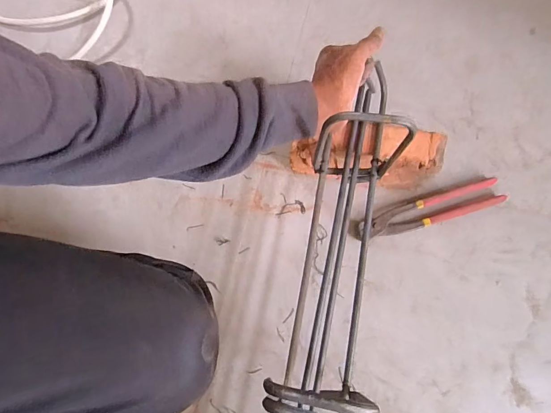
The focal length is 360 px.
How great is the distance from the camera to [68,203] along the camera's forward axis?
523mm

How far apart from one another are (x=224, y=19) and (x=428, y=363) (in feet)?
2.032

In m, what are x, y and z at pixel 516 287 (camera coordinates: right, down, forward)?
(0.327, 0.110, 0.490)

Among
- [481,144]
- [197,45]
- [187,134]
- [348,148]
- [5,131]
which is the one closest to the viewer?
[5,131]

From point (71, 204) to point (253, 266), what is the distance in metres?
0.280

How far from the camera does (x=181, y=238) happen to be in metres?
0.512

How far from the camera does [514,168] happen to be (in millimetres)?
536

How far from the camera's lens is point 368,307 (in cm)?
48.0

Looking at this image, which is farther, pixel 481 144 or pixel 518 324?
pixel 481 144

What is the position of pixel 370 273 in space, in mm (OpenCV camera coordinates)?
(130, 91, 492)

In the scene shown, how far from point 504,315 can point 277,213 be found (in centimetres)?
33.2

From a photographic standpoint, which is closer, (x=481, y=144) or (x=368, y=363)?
(x=368, y=363)

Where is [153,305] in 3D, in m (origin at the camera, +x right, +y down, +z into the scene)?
(-0.100, 0.081, 0.296)

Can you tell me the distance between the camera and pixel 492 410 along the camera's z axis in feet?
1.457

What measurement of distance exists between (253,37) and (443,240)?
44.9cm

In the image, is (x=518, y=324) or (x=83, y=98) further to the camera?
(x=518, y=324)

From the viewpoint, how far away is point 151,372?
27.6cm

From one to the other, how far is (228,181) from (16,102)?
34.1cm

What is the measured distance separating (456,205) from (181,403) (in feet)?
1.417

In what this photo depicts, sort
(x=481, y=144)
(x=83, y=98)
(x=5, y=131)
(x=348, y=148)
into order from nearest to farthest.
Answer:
(x=5, y=131), (x=83, y=98), (x=348, y=148), (x=481, y=144)

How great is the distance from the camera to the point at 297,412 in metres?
0.259

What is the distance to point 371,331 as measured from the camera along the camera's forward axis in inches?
18.60

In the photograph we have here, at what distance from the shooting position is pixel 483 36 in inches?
24.40
